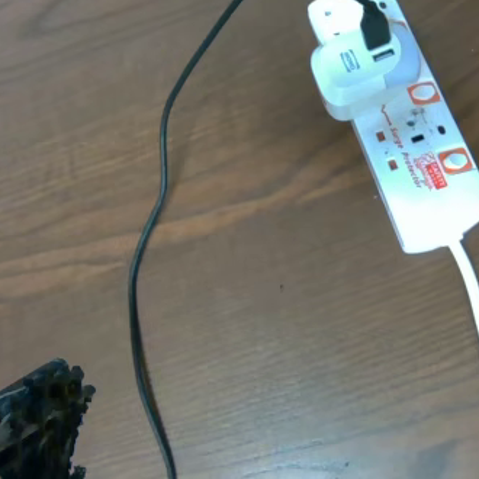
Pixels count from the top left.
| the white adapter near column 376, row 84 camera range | 12.0 in |
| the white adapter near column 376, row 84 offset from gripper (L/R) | Right by 2.0 in |
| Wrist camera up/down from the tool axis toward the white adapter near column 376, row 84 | Up |
